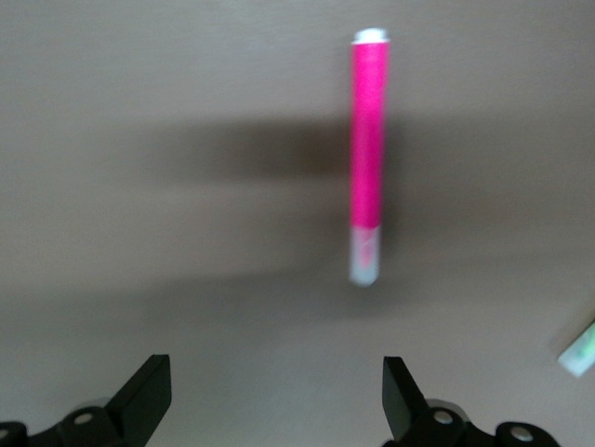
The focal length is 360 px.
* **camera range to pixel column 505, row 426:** 10 cm
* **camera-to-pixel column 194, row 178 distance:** 19 cm
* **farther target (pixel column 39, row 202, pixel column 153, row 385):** pixel column 39, row 202
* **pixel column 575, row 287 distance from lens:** 23 cm
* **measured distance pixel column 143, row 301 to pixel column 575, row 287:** 28 cm
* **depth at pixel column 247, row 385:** 25 cm
